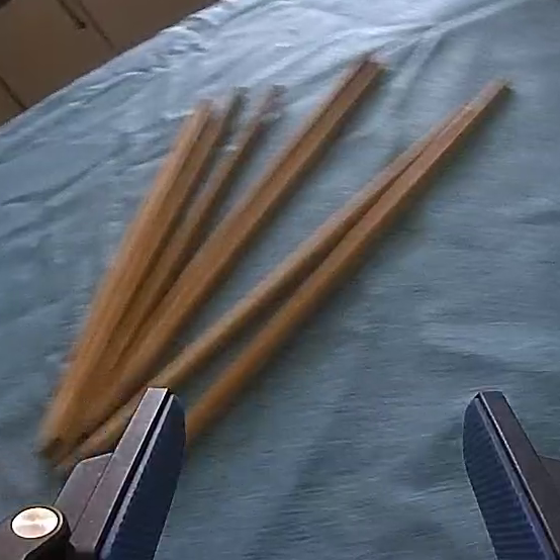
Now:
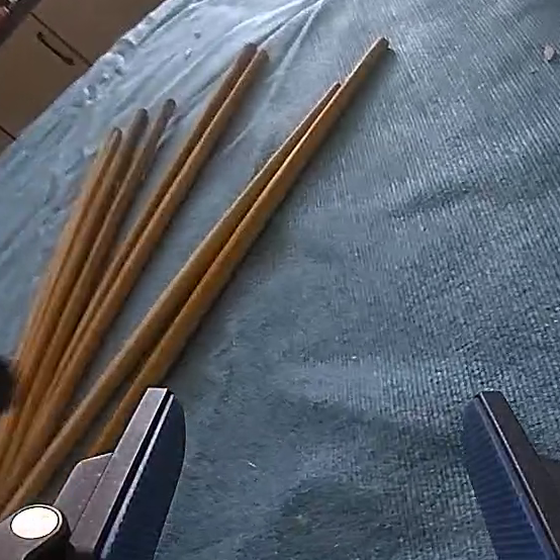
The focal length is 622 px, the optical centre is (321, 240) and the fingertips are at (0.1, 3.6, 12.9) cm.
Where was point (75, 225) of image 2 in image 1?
[170, 180]
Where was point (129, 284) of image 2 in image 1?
[248, 240]
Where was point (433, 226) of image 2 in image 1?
out of view
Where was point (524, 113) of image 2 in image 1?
out of view
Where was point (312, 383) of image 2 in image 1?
[462, 340]
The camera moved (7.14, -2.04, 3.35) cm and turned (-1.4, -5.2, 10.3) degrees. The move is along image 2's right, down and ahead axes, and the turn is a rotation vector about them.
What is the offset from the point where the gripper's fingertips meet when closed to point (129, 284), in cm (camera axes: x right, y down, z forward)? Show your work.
Match in image 1: (248, 240)
Lens distortion: small
Without the rotation = (248, 240) rotated by (1.4, 5.2, -10.3) degrees = (304, 233)
Disparity in x = 304 - 129 = 175 px
Pixels from centre = 304 - 321 = -17 px
Depth = (focal length * move right - pixels from centre * move ahead) / disparity = (622 * 7.14 - (-17) * 3.35) / 175 = (4441.08 - (-56.95)) / 175 = 4498.03 / 175 = 25.7 cm
Right of the camera ~ -8.2 cm
Down from the camera ~ 1.9 cm
From the fingertips = (right, down, depth) - fingertips = (-8.2, 1.9, 25.7) - (0.1, 3.6, 12.9) = (-8.3, -1.7, 12.8) cm
Between the fingers? no
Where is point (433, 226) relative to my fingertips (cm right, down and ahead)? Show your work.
Match in image 1: out of view, so can't triangulate
Depth by eye ~ 16.7 cm
Right of the camera = (x - centre x) * depth / focal length = (433 - 321) * 16.7 / 622 = 3.0 cm
Down from the camera = (y - centre y) * depth / focal length = (226 - 240) * 16.7 / 622 = -0.4 cm
From the fingertips = (right, down, depth) - fingertips = (3.0, -0.4, 16.7) - (0.1, 3.6, 12.9) = (2.9, -4.0, 3.8) cm
Between the fingers? no
